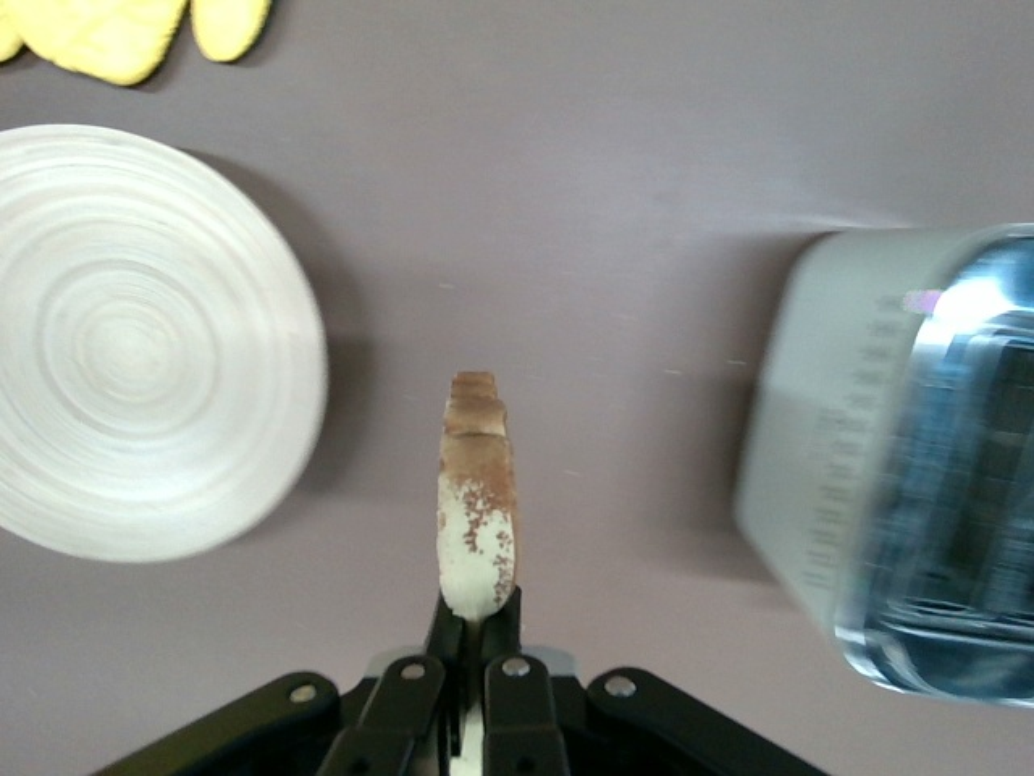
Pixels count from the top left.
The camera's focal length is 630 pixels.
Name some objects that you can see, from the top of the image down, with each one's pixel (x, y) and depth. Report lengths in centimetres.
- white plate: [163, 354]; 44.9 cm
- white toaster: [886, 480]; 30.3 cm

